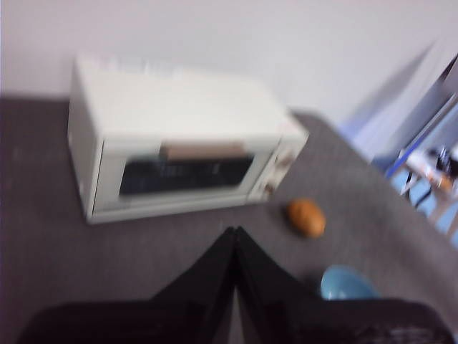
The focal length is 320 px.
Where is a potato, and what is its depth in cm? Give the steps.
Pixel: (306, 218)
Endpoints: (290, 201), (323, 234)
Apparent size = sqrt((323 - 290)^2 + (234 - 201)^2) = 47 px
Real size: about 9.3 cm
Distance = focal length * real size / apparent size = 320 * 9.3 / 47 = 63.3 cm
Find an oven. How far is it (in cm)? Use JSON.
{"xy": [178, 147], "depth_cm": 45.2}
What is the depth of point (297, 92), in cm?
108.9
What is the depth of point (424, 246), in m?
0.83
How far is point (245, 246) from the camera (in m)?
0.11
